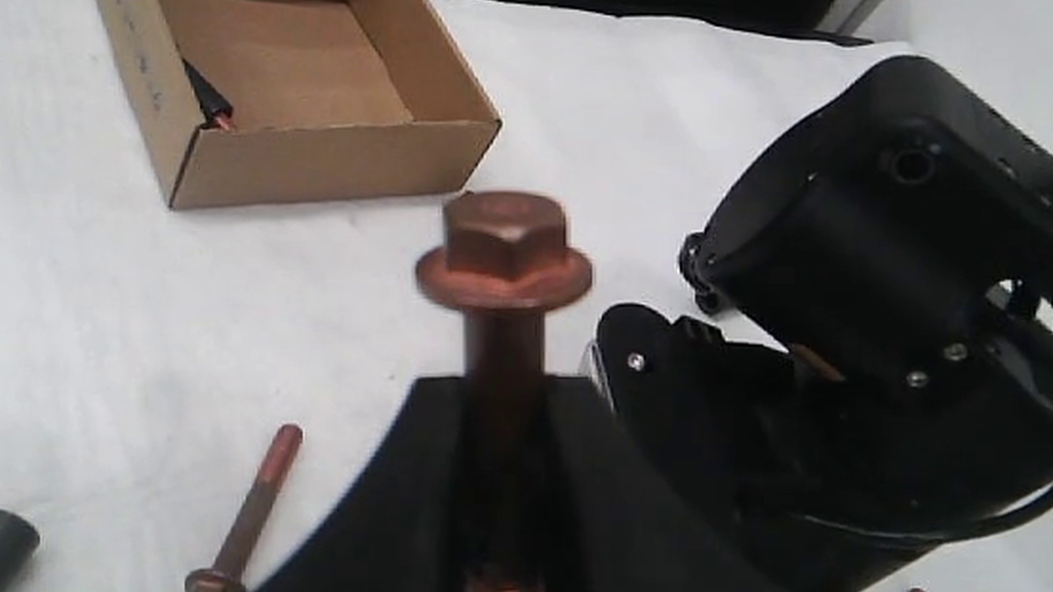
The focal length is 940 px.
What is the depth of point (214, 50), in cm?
46.5
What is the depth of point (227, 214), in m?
0.404
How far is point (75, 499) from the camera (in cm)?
29.8
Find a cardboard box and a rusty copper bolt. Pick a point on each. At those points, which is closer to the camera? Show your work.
Cardboard box: at (313, 29), depth ≈ 51.2 cm
Rusty copper bolt: at (216, 591), depth ≈ 28.4 cm
Comparison: 28.4 < 51.2
Answer: rusty copper bolt
